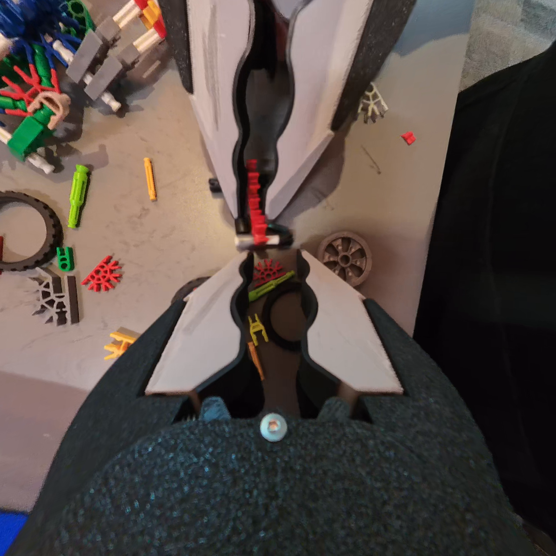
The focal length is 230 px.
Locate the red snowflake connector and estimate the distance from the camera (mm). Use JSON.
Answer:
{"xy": [102, 273], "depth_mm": 140}

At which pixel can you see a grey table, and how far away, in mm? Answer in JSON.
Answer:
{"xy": [168, 144], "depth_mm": 149}

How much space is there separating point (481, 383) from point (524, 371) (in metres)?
0.024

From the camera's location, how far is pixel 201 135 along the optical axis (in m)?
0.152

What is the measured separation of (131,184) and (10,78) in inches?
3.05

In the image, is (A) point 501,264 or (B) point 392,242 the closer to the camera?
(A) point 501,264

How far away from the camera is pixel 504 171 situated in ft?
0.426

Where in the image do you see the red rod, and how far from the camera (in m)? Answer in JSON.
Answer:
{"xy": [254, 195], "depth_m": 0.134}

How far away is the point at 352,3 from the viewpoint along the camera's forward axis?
0.259 feet

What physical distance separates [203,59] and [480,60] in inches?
78.86

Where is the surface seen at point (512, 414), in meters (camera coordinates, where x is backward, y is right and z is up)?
(-0.117, 0.118, -0.069)

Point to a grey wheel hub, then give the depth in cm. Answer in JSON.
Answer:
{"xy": [344, 259], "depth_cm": 16.1}

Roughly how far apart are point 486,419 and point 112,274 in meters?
0.231

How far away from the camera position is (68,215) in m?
0.141

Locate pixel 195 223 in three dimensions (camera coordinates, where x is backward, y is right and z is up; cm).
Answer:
(-15.1, -5.4, 3.5)

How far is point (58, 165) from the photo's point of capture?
0.461 ft

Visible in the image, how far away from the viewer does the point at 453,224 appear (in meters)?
0.154

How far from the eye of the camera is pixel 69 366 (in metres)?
0.140

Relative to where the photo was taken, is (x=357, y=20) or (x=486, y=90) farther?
(x=486, y=90)

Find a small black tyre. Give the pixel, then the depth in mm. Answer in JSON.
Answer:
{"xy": [283, 318], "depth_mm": 157}

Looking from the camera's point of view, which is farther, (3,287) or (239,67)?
(3,287)

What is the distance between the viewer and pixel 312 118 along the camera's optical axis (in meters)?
0.101
